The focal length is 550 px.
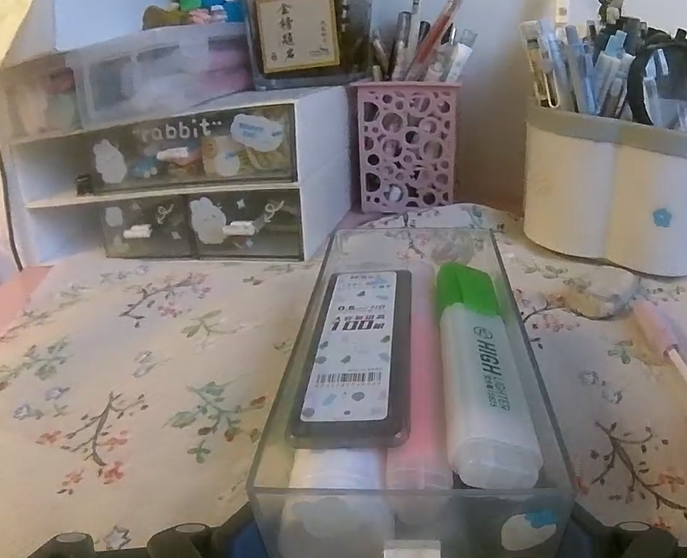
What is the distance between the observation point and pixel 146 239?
1.107ft

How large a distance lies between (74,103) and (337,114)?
16.9 cm

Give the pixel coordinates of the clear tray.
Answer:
(343, 541)

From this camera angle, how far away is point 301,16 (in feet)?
1.100

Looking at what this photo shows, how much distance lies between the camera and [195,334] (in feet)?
0.826

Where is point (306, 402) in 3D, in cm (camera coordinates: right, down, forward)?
(-1.0, 3.1, 13.5)

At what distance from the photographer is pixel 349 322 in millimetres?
170

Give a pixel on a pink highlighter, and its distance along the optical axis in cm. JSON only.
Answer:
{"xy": [418, 378], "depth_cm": 14.9}

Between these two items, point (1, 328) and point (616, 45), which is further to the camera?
point (1, 328)

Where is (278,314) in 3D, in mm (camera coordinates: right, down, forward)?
(-31, 16, 263)

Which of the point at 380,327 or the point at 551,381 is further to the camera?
the point at 551,381

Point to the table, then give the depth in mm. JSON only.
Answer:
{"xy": [87, 394], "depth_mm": 215}

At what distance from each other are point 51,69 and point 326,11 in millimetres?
175

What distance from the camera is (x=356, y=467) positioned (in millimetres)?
116

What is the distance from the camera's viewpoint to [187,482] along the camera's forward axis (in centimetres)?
16.6

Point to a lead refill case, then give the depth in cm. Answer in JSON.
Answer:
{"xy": [353, 351], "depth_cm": 15.5}

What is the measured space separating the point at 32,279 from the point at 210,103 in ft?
0.569

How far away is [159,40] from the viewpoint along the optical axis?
27.0cm

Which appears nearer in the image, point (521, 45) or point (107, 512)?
point (107, 512)

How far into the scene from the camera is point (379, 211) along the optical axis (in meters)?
0.397

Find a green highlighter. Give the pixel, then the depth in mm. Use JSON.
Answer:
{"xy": [484, 378], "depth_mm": 134}

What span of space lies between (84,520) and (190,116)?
0.725 ft
